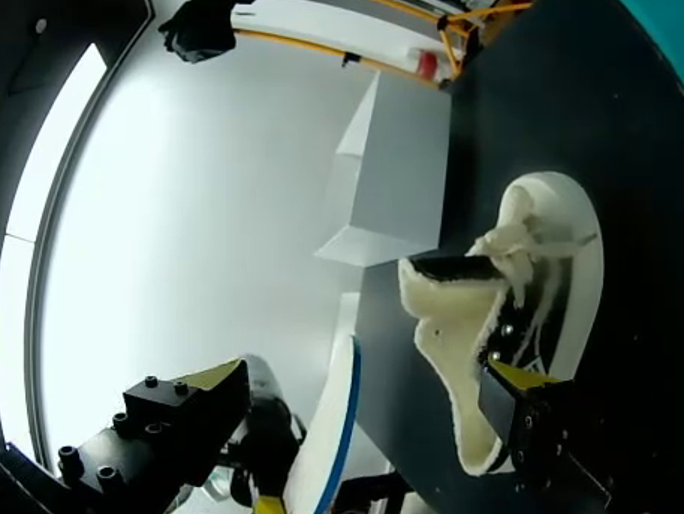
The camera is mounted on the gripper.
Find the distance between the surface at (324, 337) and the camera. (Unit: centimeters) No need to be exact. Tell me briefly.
The surface at (324, 337) is at a depth of 166 cm.
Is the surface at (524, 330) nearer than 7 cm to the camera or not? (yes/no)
no
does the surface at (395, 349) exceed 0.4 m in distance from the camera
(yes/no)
yes
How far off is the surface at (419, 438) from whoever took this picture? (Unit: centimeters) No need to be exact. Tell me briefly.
The camera is separated from the surface at (419, 438) by 38 cm.
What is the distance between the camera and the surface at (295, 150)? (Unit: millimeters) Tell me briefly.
Along the camera's viewing axis, the surface at (295, 150) is 1713 mm out.
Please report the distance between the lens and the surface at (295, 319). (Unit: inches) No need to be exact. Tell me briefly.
The camera is separated from the surface at (295, 319) by 64 in.
